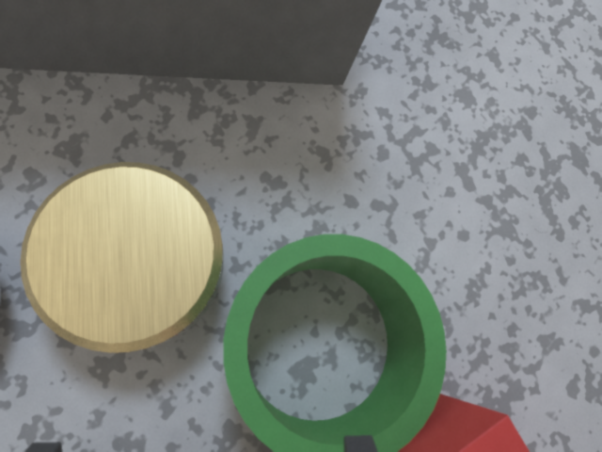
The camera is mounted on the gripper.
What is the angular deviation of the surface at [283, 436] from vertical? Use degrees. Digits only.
90
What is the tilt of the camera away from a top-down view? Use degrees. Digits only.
16
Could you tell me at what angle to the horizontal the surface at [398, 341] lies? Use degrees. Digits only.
90
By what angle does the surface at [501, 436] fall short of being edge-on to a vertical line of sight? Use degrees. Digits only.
90
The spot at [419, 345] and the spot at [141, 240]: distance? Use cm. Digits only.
13
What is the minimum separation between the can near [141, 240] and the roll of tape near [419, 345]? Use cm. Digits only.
1
